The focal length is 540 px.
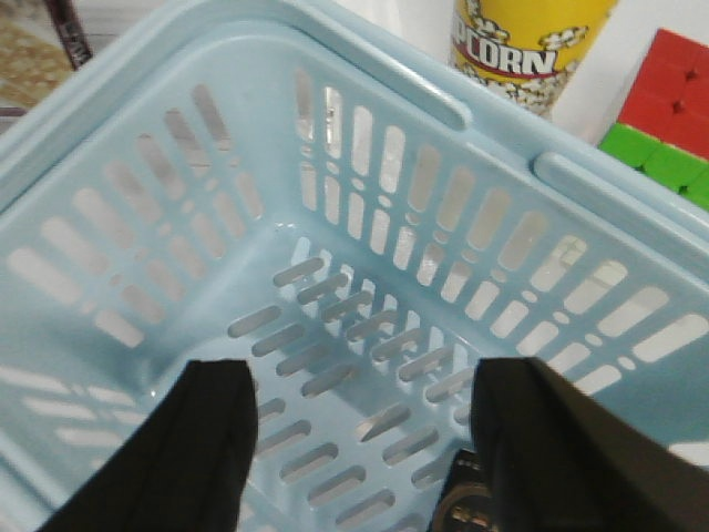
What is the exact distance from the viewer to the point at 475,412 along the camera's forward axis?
104mm

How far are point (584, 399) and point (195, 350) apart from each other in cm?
31.0

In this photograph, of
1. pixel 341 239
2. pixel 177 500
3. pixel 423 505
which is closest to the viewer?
pixel 177 500

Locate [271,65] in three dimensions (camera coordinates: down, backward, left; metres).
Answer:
(-0.091, -0.267, 0.039)

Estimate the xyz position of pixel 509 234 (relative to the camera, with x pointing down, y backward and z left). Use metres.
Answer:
(-0.009, -0.263, -0.076)

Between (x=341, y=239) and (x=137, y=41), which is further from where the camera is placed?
(x=341, y=239)

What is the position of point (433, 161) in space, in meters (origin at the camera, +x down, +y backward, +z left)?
(-0.043, -0.257, -0.039)

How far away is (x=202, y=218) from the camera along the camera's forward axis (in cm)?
32.3

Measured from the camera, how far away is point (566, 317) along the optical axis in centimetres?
28.4

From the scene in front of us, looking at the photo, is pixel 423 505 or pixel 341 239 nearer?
pixel 423 505

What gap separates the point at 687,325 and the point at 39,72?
0.43m

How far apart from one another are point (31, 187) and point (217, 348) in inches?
6.86

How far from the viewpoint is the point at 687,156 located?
329mm

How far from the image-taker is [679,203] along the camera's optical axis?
20.5 cm

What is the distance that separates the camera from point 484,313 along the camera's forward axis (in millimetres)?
336

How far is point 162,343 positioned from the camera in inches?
14.05

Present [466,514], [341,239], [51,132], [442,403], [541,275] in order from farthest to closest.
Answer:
[341,239], [442,403], [466,514], [541,275], [51,132]

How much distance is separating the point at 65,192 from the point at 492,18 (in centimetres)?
25.7

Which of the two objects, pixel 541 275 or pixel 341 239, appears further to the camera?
pixel 341 239

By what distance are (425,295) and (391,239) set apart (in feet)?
0.17

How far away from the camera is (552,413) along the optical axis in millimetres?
90

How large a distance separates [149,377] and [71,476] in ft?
0.56

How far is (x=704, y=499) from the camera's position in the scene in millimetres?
66
